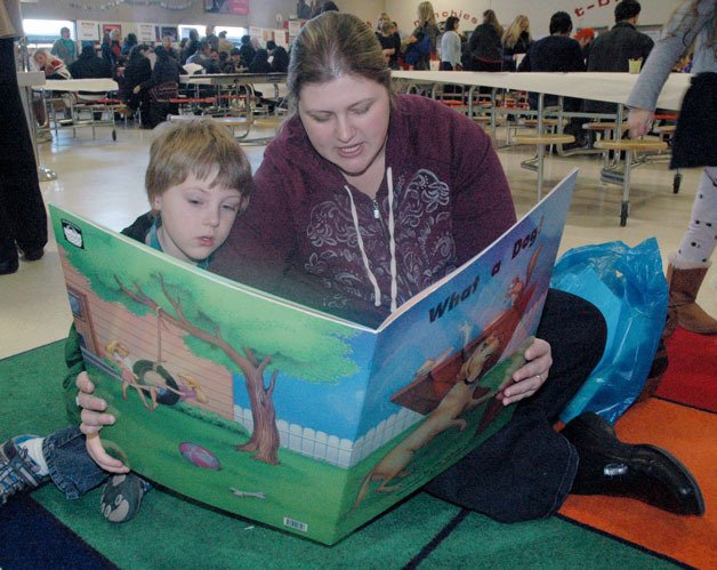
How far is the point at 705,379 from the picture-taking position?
1.53m

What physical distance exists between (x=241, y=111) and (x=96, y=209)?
16.3 feet

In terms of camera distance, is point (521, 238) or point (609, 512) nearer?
point (521, 238)

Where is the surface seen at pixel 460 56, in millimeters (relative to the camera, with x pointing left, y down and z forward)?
(-1117, -2497, 7348)

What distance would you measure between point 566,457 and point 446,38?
657 cm

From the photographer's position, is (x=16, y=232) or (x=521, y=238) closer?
(x=521, y=238)

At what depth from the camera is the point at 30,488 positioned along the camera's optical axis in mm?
1119

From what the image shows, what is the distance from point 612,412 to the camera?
1327 millimetres

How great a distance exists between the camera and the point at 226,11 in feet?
43.3

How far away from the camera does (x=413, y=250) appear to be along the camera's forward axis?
1.09 metres

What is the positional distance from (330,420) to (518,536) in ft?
1.63

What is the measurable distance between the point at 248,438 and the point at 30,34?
12.1 meters

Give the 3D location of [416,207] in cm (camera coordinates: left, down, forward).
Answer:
(-9, -13, 108)

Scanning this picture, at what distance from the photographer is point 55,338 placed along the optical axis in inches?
70.2

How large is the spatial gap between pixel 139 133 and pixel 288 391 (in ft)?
25.3

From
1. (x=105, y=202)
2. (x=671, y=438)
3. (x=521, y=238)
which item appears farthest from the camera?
(x=105, y=202)

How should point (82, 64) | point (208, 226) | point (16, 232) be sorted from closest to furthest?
point (208, 226) < point (16, 232) < point (82, 64)

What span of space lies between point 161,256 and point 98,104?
27.5 ft

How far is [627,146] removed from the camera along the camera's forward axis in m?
2.95

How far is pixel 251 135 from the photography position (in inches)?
289

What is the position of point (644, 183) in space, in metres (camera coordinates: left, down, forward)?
(-1.82, -0.64, 4.27)

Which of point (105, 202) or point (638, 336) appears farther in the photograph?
point (105, 202)

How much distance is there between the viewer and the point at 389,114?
1055 millimetres
